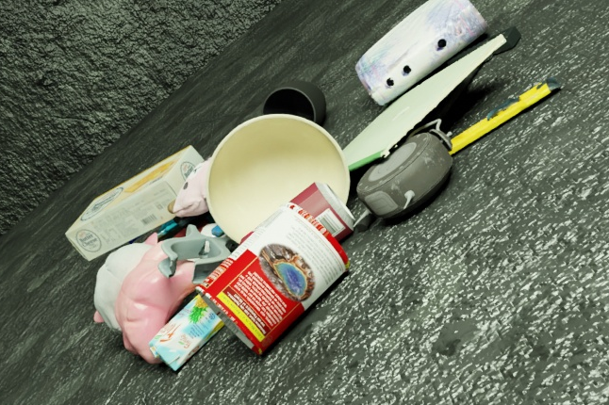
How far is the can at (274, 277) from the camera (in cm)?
79.7
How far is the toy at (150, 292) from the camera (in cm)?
102.7
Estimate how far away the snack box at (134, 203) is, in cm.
123.8
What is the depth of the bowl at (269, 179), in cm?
93.3
